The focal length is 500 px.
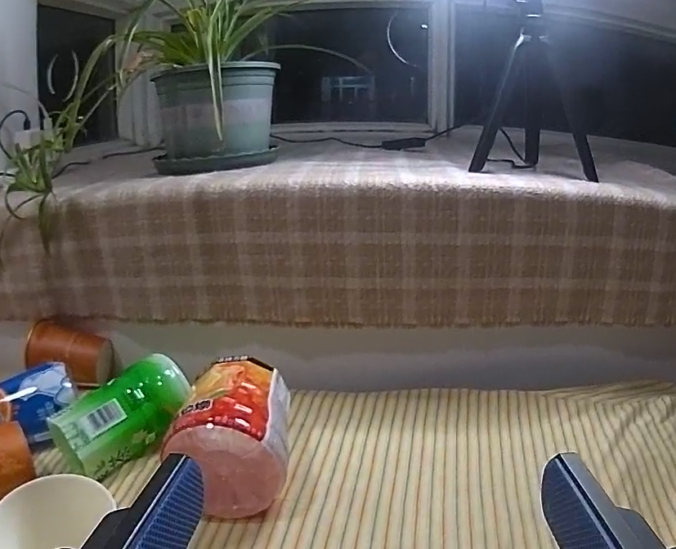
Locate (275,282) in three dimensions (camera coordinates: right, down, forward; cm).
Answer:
(-5.6, 0.7, 45.3)

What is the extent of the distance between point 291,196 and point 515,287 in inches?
8.41

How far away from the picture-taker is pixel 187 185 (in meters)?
0.442

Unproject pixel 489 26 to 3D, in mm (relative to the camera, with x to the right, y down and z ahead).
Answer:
(337, -585, 1033)

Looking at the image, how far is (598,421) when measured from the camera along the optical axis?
14.85 inches

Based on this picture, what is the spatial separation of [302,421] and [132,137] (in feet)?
3.163

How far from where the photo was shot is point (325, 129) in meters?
1.149

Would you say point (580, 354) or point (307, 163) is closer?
point (580, 354)

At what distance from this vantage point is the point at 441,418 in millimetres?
416

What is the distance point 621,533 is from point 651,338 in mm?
455

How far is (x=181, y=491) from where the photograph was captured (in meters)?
0.101

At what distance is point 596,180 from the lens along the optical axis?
43.8cm

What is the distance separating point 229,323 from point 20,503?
0.287 meters

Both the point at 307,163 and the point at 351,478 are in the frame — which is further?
the point at 307,163

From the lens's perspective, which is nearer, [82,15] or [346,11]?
[82,15]

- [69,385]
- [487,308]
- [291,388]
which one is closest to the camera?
[69,385]

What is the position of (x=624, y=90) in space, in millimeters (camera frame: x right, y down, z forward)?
(701, -482, 1056)

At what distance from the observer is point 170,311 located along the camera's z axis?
47.3 cm

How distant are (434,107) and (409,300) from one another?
0.792 m

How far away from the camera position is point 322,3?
1.049m

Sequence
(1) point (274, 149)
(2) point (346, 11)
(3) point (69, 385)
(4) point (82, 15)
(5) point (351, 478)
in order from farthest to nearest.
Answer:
(2) point (346, 11)
(4) point (82, 15)
(1) point (274, 149)
(3) point (69, 385)
(5) point (351, 478)

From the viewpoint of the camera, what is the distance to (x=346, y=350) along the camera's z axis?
471 millimetres

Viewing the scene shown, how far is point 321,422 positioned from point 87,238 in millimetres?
291
